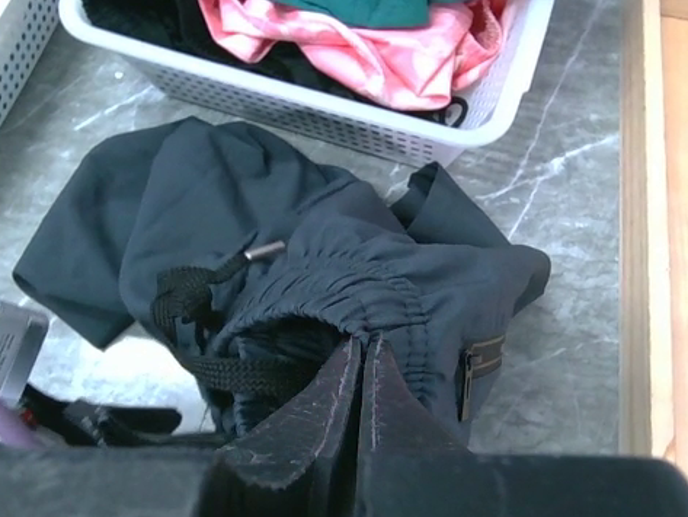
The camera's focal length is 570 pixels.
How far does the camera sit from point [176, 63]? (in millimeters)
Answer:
419
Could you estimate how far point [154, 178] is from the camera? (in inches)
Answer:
16.7
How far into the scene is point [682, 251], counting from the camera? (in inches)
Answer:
18.0
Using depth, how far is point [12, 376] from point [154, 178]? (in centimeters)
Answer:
20.7
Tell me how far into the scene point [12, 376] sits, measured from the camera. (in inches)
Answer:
9.7
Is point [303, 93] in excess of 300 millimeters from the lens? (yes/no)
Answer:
yes
